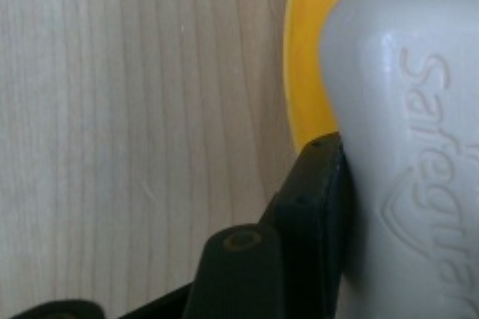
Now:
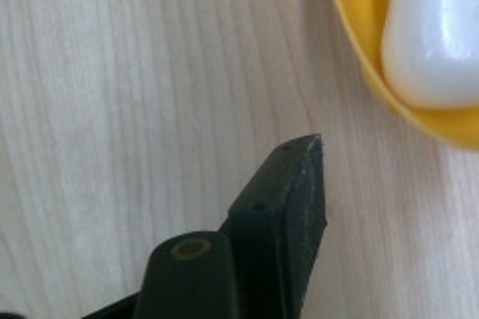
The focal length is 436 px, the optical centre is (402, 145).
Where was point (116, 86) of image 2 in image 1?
[67, 147]
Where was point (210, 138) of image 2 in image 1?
[163, 209]
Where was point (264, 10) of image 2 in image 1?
[232, 87]
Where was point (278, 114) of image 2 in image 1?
[235, 191]
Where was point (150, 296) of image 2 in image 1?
on the gripper
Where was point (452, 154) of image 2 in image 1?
hidden
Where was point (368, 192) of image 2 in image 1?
hidden
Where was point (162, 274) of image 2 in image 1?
on the gripper
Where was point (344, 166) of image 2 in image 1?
hidden
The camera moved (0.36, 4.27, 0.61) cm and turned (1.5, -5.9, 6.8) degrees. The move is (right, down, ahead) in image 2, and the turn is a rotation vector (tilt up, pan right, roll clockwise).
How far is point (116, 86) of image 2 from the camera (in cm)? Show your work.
Match in image 1: (67, 147)
Lens distortion: small
Without the rotation = (67, 147) rotated by (-1.5, 5.9, -6.8) degrees = (136, 192)
Shift in y = 192 − 86 = 106 px
Pixels from centre = 192 − 145 = 47 px
Depth = (focal length × move down − pixels from centre × move ahead) / shift = (436 × 4.27 − 47 × 0.61) / 106 = (1861.72 − 28.67) / 106 = 1833.05 / 106 = 17.3 cm
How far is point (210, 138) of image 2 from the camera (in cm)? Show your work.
Match in image 1: (163, 209)
Lens distortion: small
Without the rotation = (163, 209) rotated by (-1.5, 5.9, -6.8) degrees = (227, 241)
Shift in y = 241 − 138 = 103 px
Pixels from centre = 241 − 145 = 96 px
Depth = (focal length × move down − pixels from centre × move ahead) / shift = (436 × 4.27 − 96 × 0.61) / 103 = (1861.72 − 58.56) / 103 = 1803.16 / 103 = 17.5 cm
